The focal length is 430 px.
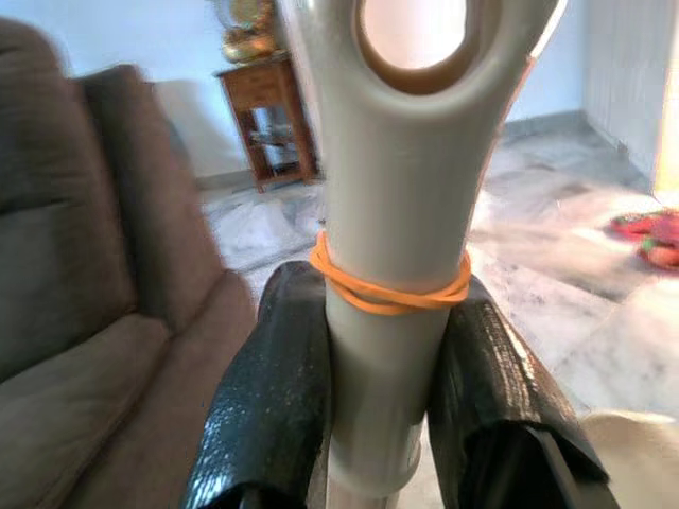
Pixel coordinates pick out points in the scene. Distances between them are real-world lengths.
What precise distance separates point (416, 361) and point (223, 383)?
0.030m

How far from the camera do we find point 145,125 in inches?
29.48

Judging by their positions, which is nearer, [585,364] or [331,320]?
[331,320]

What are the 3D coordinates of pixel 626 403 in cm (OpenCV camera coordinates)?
(58.3, 31.2, 88.9)

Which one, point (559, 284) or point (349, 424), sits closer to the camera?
point (349, 424)

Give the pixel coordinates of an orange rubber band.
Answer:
[388,293]

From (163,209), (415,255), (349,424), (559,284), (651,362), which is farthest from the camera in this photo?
(559,284)

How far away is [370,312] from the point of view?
62 millimetres

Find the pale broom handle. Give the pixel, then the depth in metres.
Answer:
(395,211), 0.058 metres

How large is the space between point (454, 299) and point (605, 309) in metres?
1.275

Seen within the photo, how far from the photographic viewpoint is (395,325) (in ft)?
0.210

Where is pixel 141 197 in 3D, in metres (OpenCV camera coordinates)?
(-0.342, -0.093, 0.736)

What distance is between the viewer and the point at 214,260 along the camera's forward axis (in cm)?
82.2

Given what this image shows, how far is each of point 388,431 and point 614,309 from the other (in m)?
1.268

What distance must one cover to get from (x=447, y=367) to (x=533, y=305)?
1.259 m

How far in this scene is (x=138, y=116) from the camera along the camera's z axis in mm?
745

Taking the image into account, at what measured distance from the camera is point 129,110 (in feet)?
2.427

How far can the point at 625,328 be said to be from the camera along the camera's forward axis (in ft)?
3.516

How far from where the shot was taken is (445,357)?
73mm
